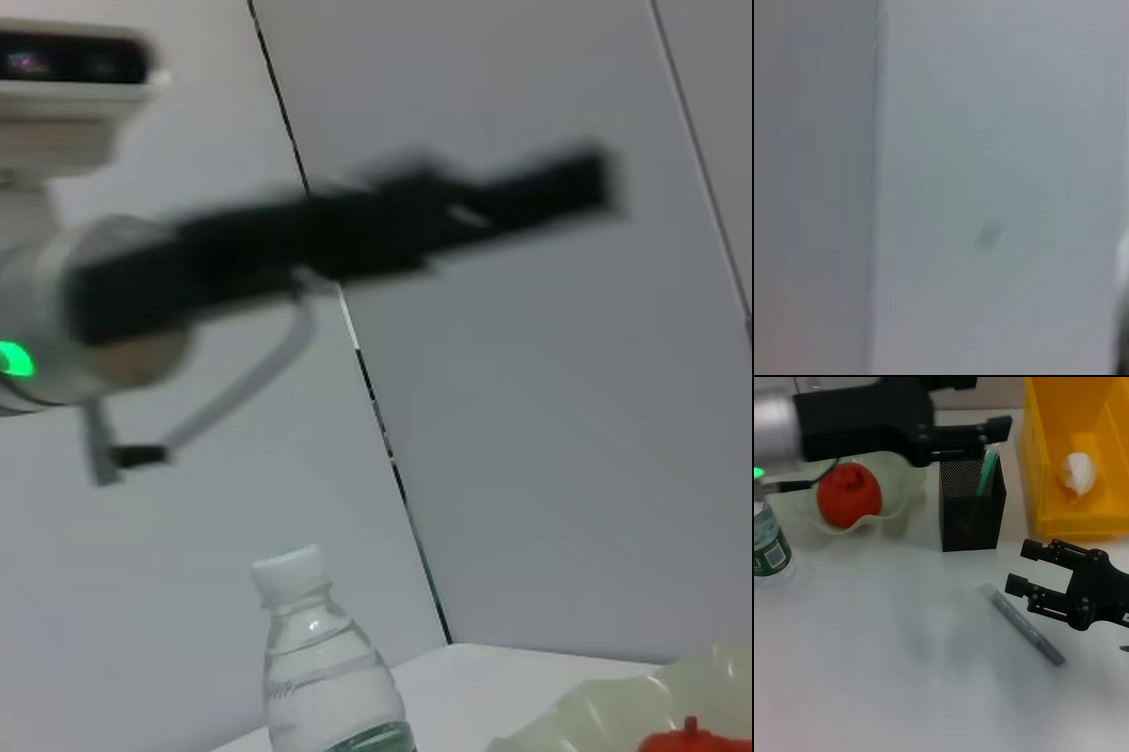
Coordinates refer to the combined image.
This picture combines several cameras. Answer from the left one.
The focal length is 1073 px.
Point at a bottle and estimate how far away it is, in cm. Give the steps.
Position in the image: (333, 748)
Edges: (268, 733), (399, 692)
Size in the image = √((399 − 268)² + (733 − 692)²) = 137 px
Physical size ≈ 6.0 cm
Distance from the camera = focal length × physical size / size in the image = 1073 × 6.0 / 137 = 47.0 cm
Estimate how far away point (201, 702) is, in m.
0.888
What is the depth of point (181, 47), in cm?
93.3
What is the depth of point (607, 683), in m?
0.550
